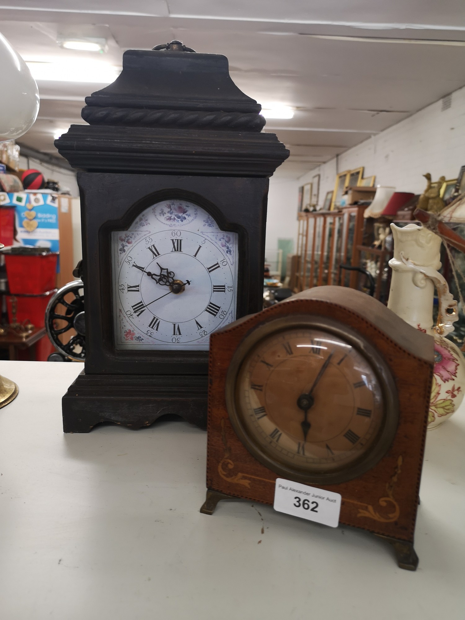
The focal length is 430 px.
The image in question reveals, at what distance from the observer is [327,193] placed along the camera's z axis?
8.07m

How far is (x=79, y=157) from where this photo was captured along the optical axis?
70 cm

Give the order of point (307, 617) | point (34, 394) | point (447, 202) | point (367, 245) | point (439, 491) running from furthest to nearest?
point (367, 245)
point (447, 202)
point (34, 394)
point (439, 491)
point (307, 617)

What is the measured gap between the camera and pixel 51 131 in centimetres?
647

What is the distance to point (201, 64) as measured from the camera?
74cm

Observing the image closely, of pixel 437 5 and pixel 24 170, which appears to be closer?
pixel 437 5

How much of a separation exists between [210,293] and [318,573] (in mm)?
466

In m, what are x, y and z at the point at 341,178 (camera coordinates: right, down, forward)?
(1.78, -2.13, 7.05)

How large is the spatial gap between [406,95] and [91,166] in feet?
13.2

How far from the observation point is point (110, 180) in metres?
0.73

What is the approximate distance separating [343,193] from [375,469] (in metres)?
6.14

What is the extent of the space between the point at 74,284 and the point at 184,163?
17.9 inches

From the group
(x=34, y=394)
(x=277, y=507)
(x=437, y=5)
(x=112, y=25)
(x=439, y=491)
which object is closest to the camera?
(x=277, y=507)

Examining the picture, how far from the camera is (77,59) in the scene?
3516 millimetres

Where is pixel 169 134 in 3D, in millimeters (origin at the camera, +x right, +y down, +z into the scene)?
(-101, -283, 698)

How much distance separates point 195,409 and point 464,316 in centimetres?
236

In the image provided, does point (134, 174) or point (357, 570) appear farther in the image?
point (134, 174)

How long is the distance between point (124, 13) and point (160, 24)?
0.23 m

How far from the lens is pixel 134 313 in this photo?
0.80 metres

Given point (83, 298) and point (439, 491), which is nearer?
point (439, 491)

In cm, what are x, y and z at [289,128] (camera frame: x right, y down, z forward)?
(73, -233, 558)

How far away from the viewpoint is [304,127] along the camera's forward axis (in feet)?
18.1

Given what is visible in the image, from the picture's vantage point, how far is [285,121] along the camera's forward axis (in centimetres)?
526
